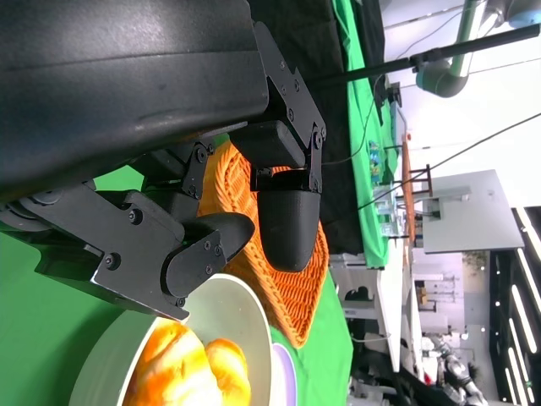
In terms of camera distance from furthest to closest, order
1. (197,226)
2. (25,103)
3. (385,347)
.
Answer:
(385,347), (197,226), (25,103)

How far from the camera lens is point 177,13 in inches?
2.62

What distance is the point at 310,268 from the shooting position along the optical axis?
561 millimetres

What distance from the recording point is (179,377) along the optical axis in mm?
220

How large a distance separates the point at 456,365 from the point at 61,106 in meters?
2.666

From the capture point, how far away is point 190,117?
0.230 feet

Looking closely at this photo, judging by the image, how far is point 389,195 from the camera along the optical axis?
105.6cm

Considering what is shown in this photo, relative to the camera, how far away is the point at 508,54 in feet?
5.490

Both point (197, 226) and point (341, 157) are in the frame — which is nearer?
point (197, 226)

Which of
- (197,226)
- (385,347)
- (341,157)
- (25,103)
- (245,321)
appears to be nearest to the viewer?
(25,103)

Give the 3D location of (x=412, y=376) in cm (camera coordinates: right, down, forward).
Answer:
(74.3, 94.9, 179.1)

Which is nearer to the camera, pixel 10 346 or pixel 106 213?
pixel 106 213

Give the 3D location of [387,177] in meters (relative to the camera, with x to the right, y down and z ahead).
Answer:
(0.396, -0.095, 1.179)

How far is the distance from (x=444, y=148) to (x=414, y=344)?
1353 mm

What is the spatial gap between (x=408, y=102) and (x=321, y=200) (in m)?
1.215

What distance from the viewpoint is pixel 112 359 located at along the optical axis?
0.709 ft

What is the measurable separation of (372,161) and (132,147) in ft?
3.475

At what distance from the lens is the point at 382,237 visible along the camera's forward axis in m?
1.119

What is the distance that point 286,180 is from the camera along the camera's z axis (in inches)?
5.36

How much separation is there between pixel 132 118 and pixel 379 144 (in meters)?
1.169

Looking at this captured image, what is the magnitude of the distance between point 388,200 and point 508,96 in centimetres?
130.5

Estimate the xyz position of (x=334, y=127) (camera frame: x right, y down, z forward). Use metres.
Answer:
(0.160, -0.212, 0.916)

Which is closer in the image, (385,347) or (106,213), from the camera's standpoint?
(106,213)
